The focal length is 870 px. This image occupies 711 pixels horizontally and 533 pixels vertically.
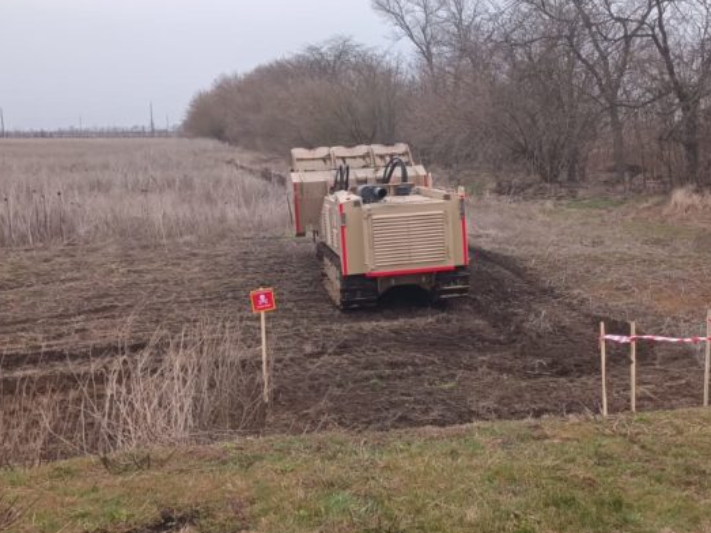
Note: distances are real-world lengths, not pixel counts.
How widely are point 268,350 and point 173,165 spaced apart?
30.4 metres

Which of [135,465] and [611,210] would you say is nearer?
[135,465]

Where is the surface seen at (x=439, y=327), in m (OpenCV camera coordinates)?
(1.00, 0.71, 10.24)

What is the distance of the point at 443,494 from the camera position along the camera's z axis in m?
4.61

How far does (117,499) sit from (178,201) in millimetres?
17745

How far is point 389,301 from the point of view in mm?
11519

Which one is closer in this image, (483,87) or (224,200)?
(224,200)

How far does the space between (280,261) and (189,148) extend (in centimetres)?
5105

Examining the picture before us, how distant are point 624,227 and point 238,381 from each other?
12822 millimetres

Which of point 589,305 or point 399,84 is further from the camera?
point 399,84

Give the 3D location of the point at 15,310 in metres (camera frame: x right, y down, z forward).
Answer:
(-4.27, 0.56, 11.50)

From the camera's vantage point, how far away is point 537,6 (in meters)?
26.1

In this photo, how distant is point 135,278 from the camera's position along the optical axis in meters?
13.7

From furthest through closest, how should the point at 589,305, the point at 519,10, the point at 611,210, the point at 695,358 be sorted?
the point at 519,10 → the point at 611,210 → the point at 589,305 → the point at 695,358

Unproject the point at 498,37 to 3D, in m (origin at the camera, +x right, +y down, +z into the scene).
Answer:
(4.77, -7.64, 28.94)

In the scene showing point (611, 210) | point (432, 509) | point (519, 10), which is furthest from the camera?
point (519, 10)

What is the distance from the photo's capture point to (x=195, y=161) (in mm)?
43656

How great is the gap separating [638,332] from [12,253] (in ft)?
37.4

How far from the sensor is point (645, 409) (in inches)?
279

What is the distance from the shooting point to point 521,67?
28002 mm

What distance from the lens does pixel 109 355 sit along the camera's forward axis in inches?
371

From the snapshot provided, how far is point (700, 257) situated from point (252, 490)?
450 inches

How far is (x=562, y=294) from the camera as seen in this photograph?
1182 cm
